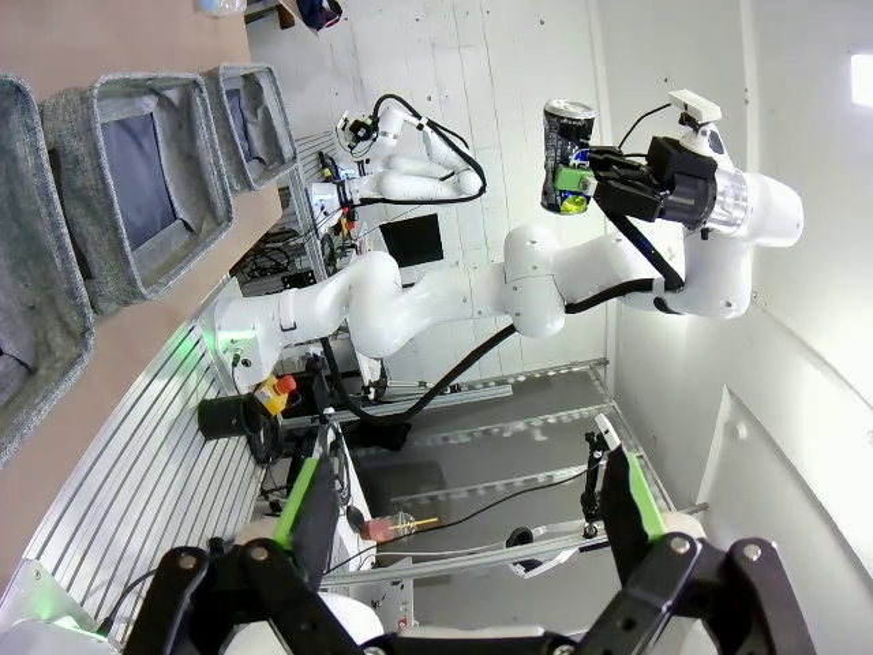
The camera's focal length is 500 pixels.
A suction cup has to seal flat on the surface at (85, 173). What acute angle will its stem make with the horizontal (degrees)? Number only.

5

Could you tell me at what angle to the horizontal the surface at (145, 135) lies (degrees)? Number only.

2

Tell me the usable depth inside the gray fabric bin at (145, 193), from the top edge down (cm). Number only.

7.9

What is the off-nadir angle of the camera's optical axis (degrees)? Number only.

89

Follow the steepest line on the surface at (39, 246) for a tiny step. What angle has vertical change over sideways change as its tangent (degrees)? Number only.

82

